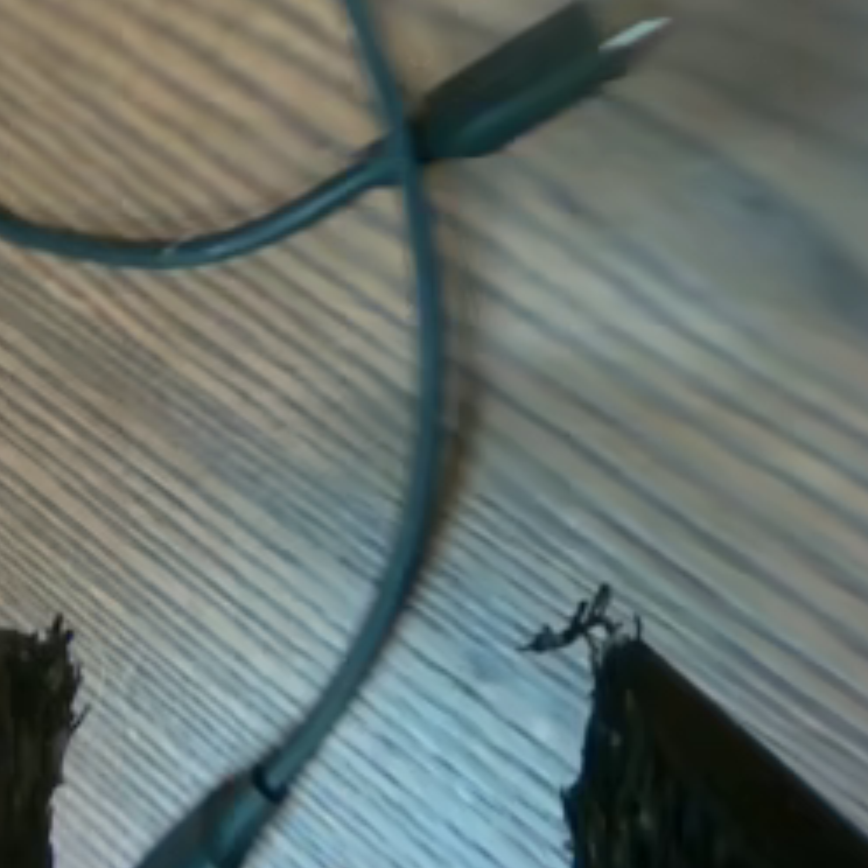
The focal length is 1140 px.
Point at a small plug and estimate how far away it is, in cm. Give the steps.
Location: (551, 68)
Endpoints: (417, 147), (654, 5)
Size in pixels = √((654 - 417)² + (147 - 5)²) = 276 px
Real size ≈ 3.5 cm
Depth = focal length × real size / size in pixels = 1140 × 3.5 / 276 = 14.5 cm
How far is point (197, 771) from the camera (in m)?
0.179
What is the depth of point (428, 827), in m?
0.164
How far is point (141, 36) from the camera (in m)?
0.172
